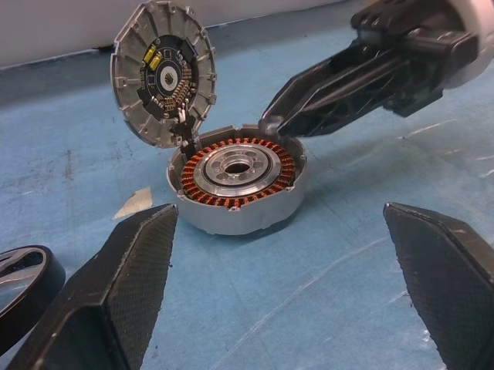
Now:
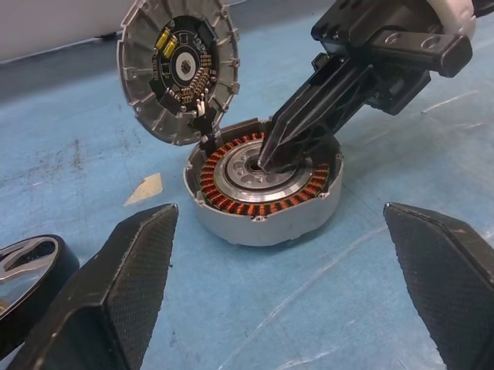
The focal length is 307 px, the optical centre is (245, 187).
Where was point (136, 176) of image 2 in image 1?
[126, 188]
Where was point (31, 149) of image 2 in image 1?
[23, 157]
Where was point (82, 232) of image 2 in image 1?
[70, 243]
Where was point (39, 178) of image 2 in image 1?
[30, 187]
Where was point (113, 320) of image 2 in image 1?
on the gripper
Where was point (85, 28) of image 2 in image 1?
[83, 40]
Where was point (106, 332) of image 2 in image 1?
on the gripper
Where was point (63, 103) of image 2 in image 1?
[58, 113]
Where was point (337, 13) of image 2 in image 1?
moved
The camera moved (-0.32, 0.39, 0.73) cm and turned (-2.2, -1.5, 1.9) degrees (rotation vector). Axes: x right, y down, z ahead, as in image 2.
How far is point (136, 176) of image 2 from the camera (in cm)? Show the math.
Match in image 1: (126, 188)
Lens distortion: small
Corrected for the turn = (126, 188) rotated by (2.2, 1.5, -1.9) degrees = (135, 180)
Disparity in y = 180 - 176 = 4 px, too small to triangulate
Estimated depth: about 24.0 cm
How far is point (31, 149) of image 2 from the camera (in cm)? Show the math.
Match in image 1: (23, 157)
Lens distortion: small
Corrected for the turn = (23, 157) rotated by (2.2, 1.5, -1.9) degrees = (33, 153)
Disparity in y = 153 - 149 = 4 px, too small to triangulate
Estimated depth: about 30.4 cm
